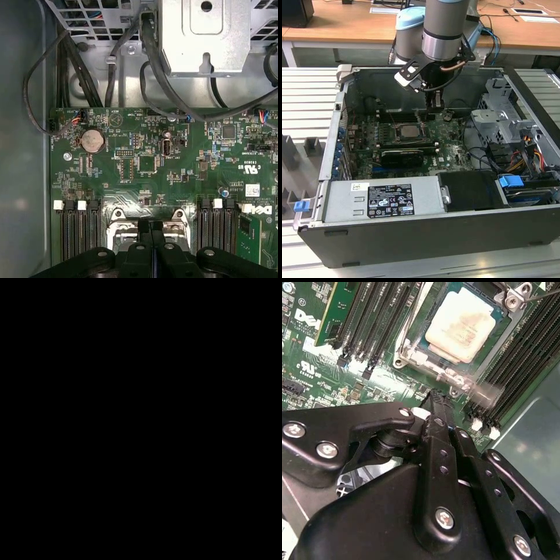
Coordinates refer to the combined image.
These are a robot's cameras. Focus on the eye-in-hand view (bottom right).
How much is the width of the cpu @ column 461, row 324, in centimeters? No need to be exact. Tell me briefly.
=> From the image, the width of the cpu @ column 461, row 324 is estimated at 4 cm.
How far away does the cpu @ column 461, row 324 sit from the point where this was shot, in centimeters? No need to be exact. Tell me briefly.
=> The camera sees the cpu @ column 461, row 324 at a depth of 17 cm.
